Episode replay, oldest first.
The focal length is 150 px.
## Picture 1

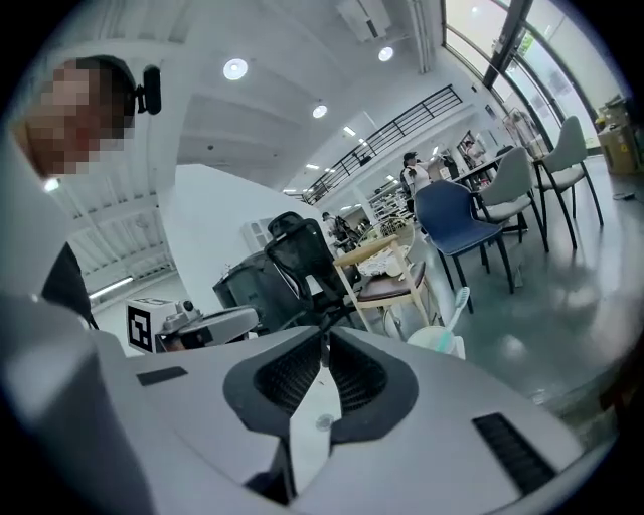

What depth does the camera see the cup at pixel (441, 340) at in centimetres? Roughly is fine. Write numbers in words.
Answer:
nineteen centimetres
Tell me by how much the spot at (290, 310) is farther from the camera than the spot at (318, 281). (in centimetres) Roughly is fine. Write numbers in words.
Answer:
twenty-nine centimetres
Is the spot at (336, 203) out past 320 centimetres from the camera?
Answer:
yes
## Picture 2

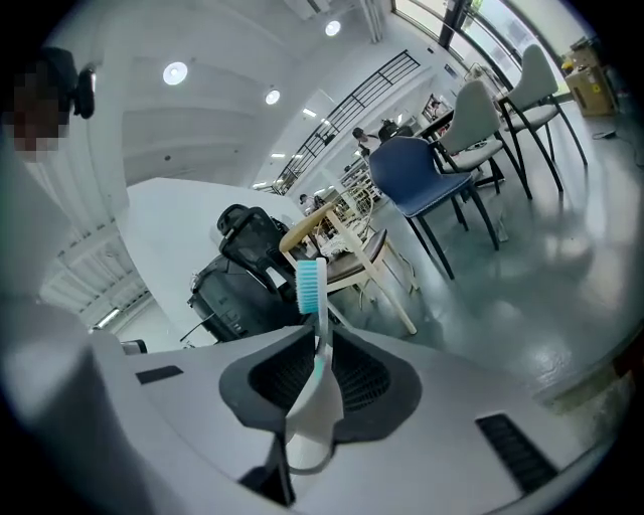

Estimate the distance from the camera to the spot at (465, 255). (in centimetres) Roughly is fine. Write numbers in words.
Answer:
seventy centimetres
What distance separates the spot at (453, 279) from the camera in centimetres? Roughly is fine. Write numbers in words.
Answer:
sixty-seven centimetres
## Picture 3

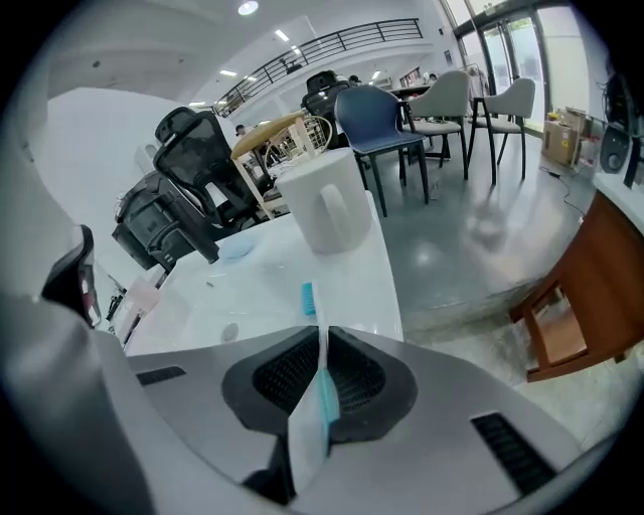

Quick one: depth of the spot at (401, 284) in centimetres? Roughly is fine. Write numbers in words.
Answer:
sixty-three centimetres
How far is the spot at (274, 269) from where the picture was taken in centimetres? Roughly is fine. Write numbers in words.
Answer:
twenty-one centimetres
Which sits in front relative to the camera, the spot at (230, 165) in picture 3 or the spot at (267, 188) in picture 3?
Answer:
the spot at (230, 165) in picture 3
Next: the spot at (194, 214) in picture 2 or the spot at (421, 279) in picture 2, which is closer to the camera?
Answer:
the spot at (421, 279) in picture 2
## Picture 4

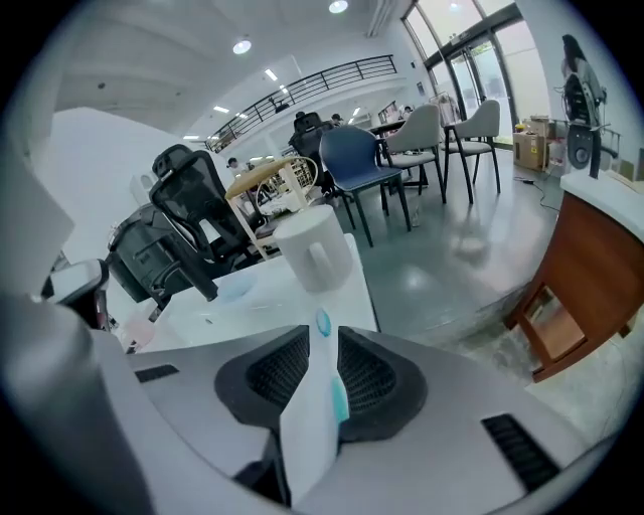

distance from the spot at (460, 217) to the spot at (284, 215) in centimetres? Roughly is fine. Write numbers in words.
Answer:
one hundred twenty-four centimetres
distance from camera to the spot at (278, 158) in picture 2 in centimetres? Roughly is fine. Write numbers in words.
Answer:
six hundred fourteen centimetres
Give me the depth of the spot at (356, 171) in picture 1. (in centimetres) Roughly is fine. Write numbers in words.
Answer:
five hundred forty-nine centimetres
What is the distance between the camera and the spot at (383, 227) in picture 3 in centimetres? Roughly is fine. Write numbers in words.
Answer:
eighty-nine centimetres
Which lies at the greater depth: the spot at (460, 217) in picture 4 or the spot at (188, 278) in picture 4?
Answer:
the spot at (460, 217) in picture 4
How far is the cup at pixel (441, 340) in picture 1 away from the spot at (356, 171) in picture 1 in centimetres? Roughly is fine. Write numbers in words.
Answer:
six hundred thirty-three centimetres
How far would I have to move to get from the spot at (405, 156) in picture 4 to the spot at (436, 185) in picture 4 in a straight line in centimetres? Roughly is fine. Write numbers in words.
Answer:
seventy-five centimetres
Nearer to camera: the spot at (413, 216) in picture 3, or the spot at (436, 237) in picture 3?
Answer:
the spot at (436, 237) in picture 3
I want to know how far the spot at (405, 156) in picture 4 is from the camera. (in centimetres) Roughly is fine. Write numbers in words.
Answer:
ninety-seven centimetres
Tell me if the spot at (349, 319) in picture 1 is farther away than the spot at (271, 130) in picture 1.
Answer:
no
